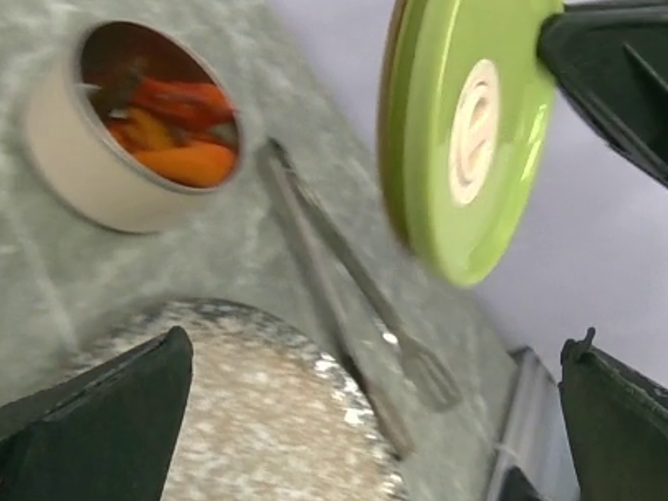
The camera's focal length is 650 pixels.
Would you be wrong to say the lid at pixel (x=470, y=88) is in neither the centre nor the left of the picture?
No
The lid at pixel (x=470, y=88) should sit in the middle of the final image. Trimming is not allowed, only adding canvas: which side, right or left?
Right
